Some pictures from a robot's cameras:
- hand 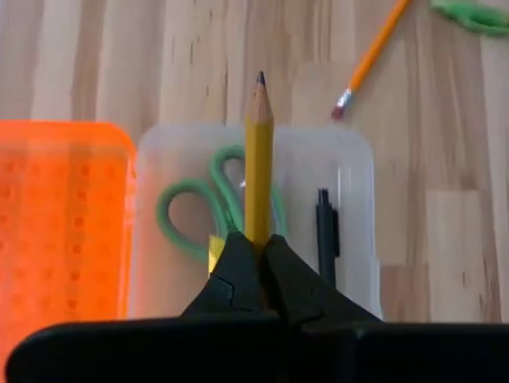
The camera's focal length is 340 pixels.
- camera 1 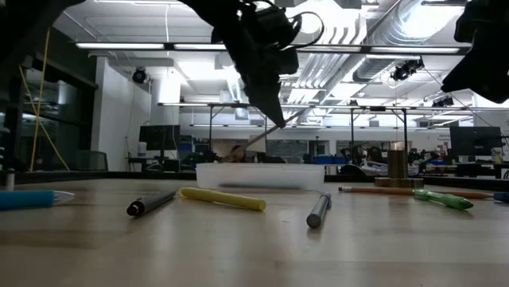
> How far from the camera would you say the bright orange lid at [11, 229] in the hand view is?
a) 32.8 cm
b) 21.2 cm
b)
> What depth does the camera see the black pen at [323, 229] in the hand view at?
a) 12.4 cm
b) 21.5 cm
b)
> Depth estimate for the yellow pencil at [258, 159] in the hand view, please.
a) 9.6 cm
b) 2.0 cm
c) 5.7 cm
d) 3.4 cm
a)
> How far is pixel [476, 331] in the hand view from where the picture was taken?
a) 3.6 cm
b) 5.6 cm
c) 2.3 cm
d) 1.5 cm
a)
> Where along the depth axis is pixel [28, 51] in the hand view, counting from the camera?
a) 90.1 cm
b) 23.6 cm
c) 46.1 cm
b)
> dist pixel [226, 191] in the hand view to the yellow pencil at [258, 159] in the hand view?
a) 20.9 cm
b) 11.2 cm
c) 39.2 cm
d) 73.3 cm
b)
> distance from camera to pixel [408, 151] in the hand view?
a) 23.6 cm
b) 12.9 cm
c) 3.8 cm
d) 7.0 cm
a)
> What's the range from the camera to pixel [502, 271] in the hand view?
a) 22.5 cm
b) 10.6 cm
a)
